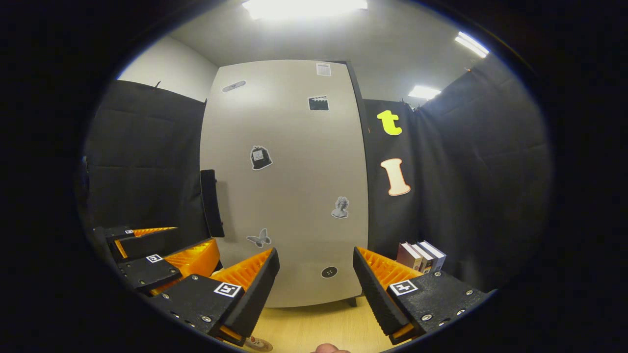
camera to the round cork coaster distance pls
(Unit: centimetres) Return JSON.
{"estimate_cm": null}
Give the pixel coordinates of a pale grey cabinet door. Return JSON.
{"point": [289, 181]}
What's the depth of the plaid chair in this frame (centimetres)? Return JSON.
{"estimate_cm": null}
